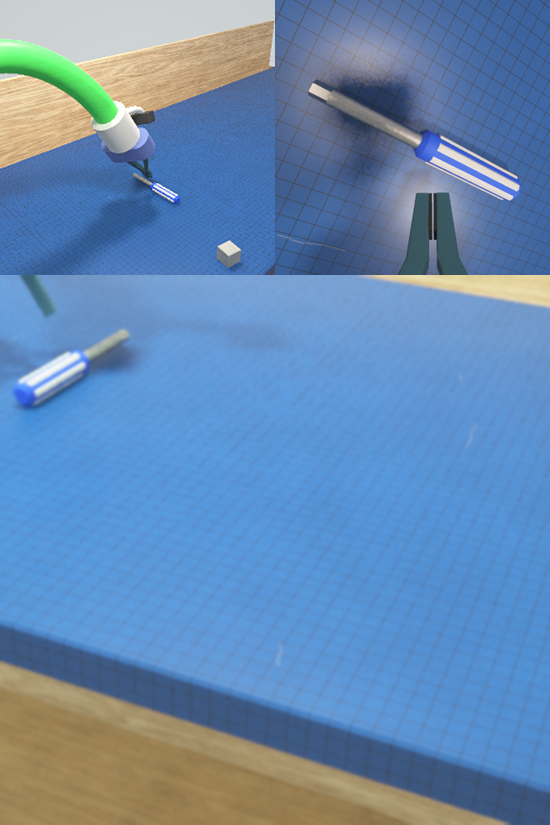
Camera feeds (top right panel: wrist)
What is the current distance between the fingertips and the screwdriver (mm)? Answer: ~34 millimetres
